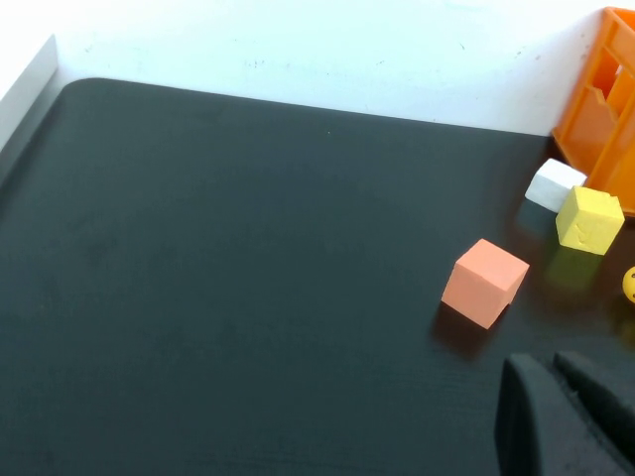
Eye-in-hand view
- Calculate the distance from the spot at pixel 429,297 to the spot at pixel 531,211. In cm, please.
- I get 16.9 cm.
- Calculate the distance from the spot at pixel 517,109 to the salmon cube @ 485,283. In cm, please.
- I get 31.5 cm.
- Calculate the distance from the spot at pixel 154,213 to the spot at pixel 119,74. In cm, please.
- I get 22.1 cm.
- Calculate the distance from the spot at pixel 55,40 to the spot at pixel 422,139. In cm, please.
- I get 36.5 cm.
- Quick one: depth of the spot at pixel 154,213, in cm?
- Estimated at 44.5 cm.
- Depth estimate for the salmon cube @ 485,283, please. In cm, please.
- Close to 38.8 cm.
